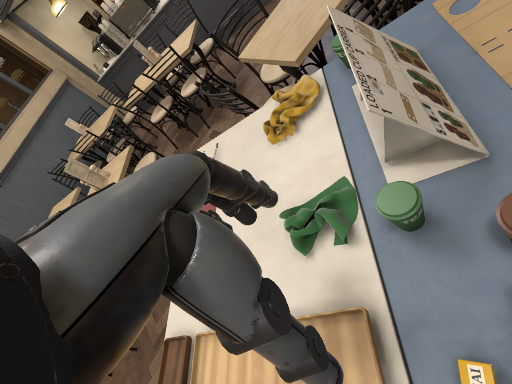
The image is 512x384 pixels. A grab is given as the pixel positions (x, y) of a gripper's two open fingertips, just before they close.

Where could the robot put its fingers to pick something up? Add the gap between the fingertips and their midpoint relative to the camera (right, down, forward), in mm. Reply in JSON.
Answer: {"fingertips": [[381, 219], [422, 191]], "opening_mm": 90, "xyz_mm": [286, 28, 536]}

